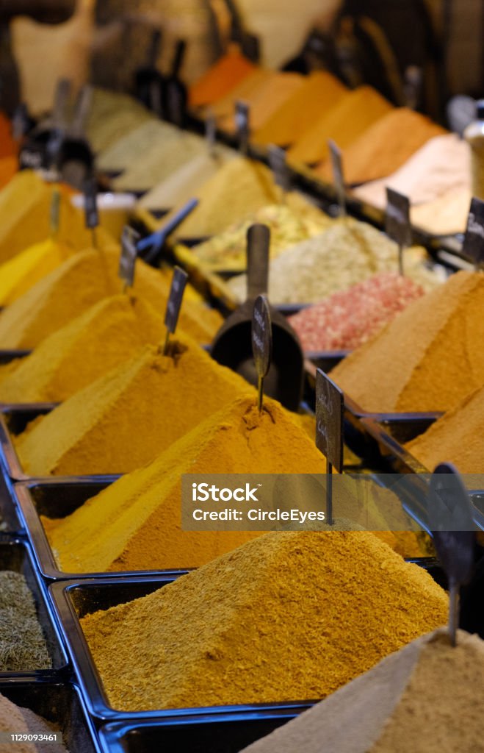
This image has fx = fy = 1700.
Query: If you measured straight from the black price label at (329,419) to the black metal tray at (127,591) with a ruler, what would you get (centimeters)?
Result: Just about 20.9 cm.
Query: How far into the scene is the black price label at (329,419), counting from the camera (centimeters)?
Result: About 126.7 cm from the camera.
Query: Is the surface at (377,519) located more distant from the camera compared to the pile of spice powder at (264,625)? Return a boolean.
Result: True
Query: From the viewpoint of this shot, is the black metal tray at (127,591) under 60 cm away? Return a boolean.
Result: False
